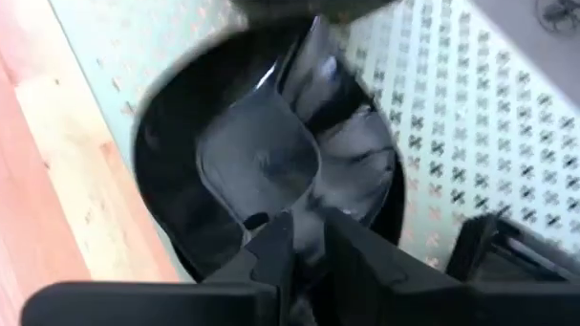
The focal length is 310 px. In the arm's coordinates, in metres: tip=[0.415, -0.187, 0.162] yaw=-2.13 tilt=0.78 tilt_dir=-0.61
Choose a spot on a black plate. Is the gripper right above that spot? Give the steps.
Black plate: at (254, 165)
Spot straight below the gripper: (299, 231)
Gap right in the picture ≈ -0.019 m
Gap up in the picture ≈ 0.025 m
Picture right, in the arm's axes = (cos(yaw), sin(yaw)) = (cos(-2.13), sin(-2.13)) = (-0.531, -0.848)
Picture up, in the arm's axes = (-sin(yaw), cos(yaw)) = (0.848, -0.531)
Move = gap right × picture right + gap up × picture up = -0.019 × (-0.531, -0.848) + 0.025 × (0.848, -0.531) = (0.031, 0.003) m
New position = tip + move = (0.415, -0.187) + (0.031, 0.003) = (0.446, -0.184) m
Length of the move = √(0.031² + 0.003²) = 0.031 m
Lined up (within 0.02 m)? 0.031 ≥ 0.02, so no
